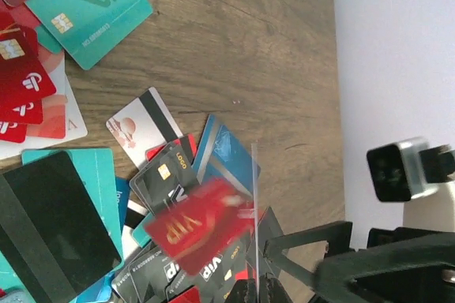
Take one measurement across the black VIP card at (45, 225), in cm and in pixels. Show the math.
Physical size ≈ 8.4 cm
Edges: (16, 168), (80, 292)
Apparent size = sqrt((80 - 16)^2 + (292 - 168)^2) = 140 px
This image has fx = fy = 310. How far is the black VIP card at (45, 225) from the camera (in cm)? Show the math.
Distance from the camera = focal length * physical size / apparent size = 310 * 8.4 / 140 = 18.6 cm
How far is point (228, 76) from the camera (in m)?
0.322
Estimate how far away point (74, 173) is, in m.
0.193
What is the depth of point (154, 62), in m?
0.245
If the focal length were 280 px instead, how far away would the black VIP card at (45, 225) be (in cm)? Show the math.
Distance from the camera = focal length * physical size / apparent size = 280 * 8.4 / 140 = 16.8 cm
